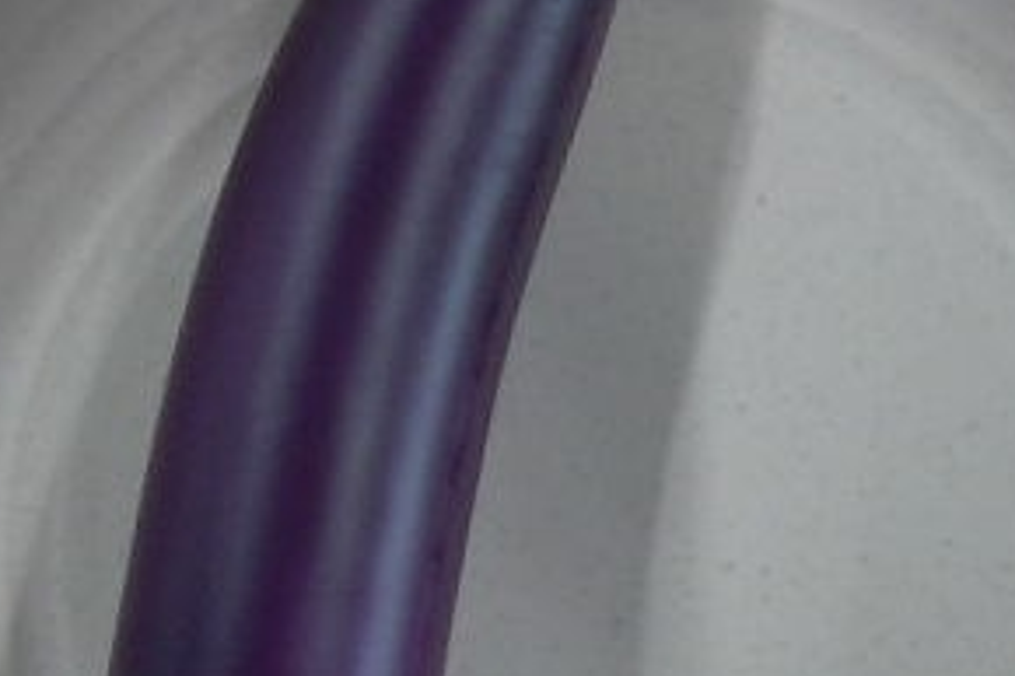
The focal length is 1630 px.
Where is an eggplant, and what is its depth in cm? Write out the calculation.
Location: (299, 541)
Edge pixels: (161, 417), (472, 484)
Apparent span = sqrt((472 - 161)^2 + (484 - 417)^2) = 318 px
True span: about 3.9 cm
Distance = focal length * true span / apparent span = 1630 * 3.9 / 318 = 20.0 cm
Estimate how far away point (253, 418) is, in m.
0.194
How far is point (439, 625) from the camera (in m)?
0.196
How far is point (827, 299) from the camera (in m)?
0.231
